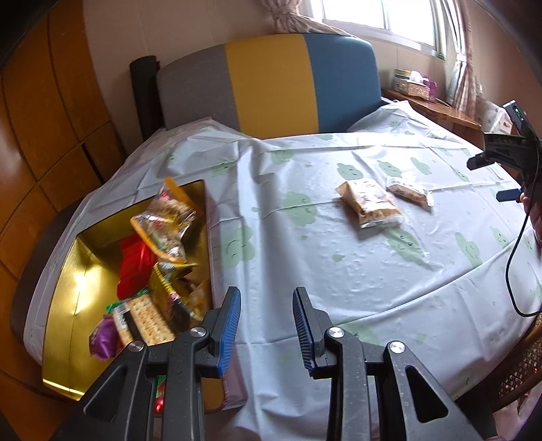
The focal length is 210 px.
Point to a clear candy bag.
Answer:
(162, 223)

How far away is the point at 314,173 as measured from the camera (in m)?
0.335

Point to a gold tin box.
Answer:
(64,291)

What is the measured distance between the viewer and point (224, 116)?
850 millimetres

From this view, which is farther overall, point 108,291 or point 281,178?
point 281,178

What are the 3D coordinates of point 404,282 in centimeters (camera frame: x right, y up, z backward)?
(14.9, -4.8, -18.4)

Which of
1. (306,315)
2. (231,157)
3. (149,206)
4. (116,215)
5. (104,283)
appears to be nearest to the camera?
(306,315)

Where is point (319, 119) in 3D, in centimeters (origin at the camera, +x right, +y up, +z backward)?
(25.7, 56.7, -86.4)

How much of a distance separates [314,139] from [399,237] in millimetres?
311

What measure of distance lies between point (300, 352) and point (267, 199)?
0.709ft

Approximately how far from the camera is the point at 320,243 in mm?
236

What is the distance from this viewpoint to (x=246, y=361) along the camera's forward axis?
0.160 metres

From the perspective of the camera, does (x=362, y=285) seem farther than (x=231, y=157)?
No

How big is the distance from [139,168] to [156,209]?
0.372 metres

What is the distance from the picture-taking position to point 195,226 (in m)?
0.287

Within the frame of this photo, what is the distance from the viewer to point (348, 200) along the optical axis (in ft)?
0.873

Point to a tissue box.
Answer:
[415,86]

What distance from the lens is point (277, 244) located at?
24.6 centimetres

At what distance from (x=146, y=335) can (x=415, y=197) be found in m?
0.393

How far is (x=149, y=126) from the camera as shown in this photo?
0.902 metres
